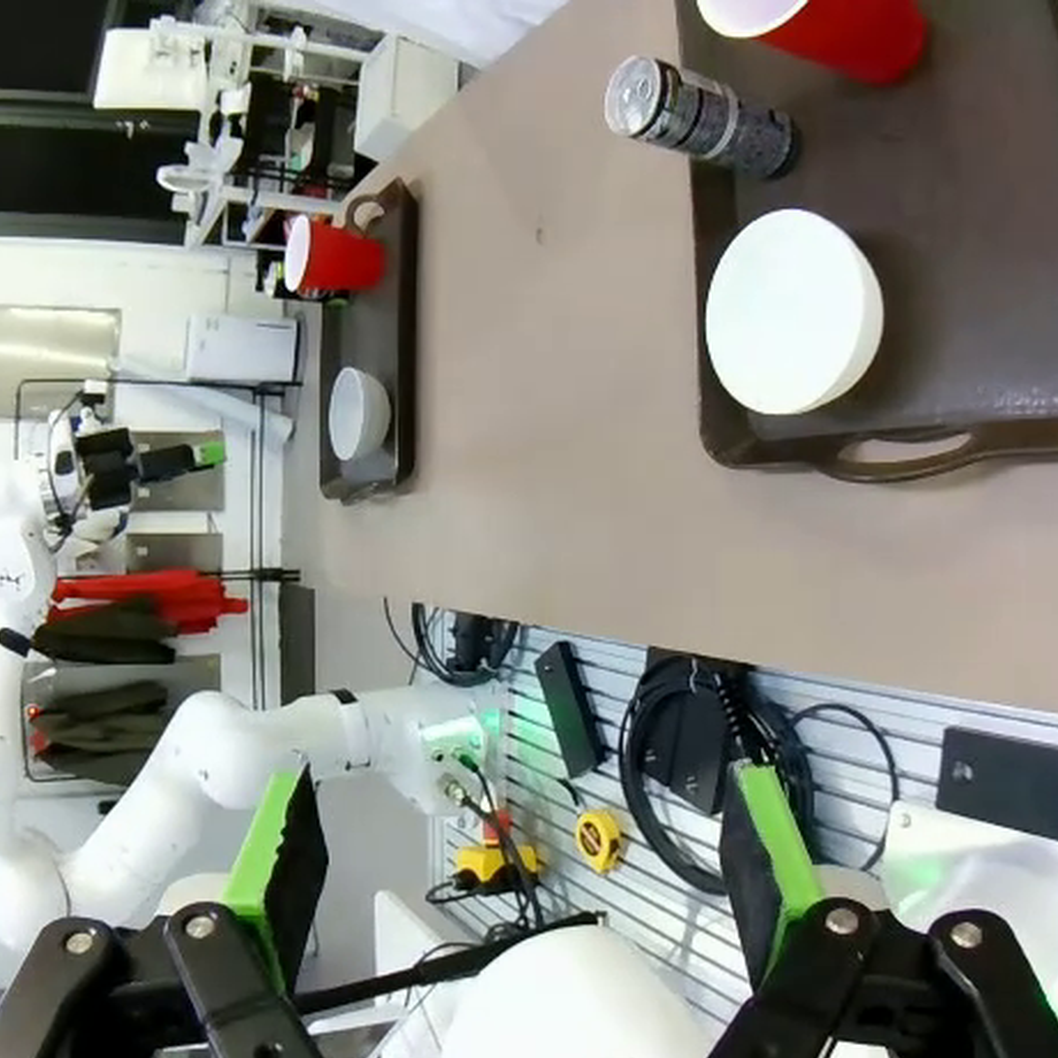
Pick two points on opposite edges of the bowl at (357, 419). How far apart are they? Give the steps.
Actual size ≈ 11.2 cm
Edges: (358, 369), (358, 458)
Size in the image = 458 - 369 = 89 px
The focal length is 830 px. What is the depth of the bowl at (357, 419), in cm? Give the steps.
Depth = focal length × actual size / size in the image = 830 × 11.2 / 89 = 104.4 cm
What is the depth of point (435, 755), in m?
1.07
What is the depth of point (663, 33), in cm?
55.5
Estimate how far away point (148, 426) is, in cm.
403.4
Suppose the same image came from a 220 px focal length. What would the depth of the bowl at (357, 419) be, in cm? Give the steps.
Depth = focal length × actual size / size in the image = 220 × 11.2 / 89 = 27.7 cm
